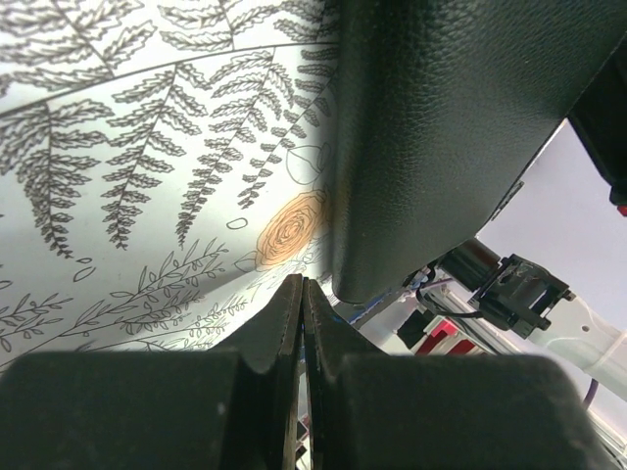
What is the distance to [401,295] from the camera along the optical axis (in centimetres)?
53.8

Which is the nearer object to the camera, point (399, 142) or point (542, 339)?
point (399, 142)

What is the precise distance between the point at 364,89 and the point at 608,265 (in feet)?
2.51

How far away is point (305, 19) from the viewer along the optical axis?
0.279 ft

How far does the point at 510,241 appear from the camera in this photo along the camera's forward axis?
0.76 m

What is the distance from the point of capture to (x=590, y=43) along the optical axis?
0.425 ft

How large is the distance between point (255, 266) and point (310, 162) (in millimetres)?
48

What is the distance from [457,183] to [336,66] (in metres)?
0.09

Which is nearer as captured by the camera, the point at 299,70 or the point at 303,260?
the point at 299,70

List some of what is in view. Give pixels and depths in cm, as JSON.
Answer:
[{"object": "case", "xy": [451, 127], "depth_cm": 12.1}]

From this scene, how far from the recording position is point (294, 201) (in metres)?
0.14

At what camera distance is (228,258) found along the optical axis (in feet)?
0.43

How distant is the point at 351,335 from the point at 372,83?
6.2 cm

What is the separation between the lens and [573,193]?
0.66m

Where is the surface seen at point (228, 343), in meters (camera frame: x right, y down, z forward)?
(-0.017, 0.023, 0.083)

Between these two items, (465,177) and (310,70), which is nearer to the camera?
(310,70)

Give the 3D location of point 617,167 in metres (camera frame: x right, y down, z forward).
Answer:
(0.140, -0.032, 0.171)

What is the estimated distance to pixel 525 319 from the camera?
1.443 ft
